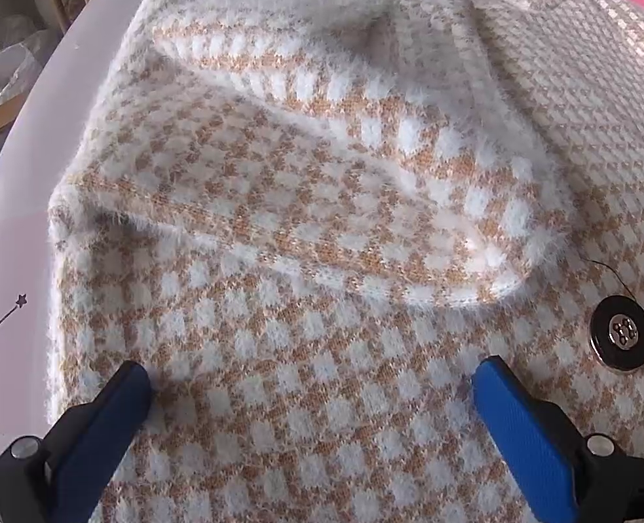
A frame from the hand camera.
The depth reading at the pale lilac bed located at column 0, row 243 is 13.7 centimetres.
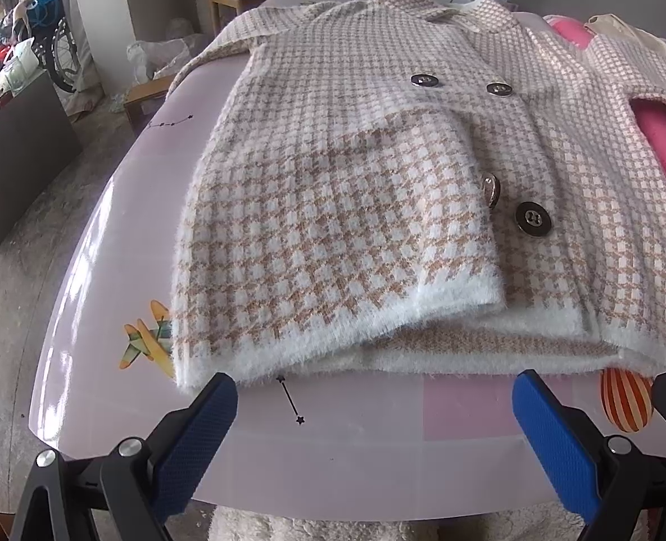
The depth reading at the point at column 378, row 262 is 16.2 centimetres.
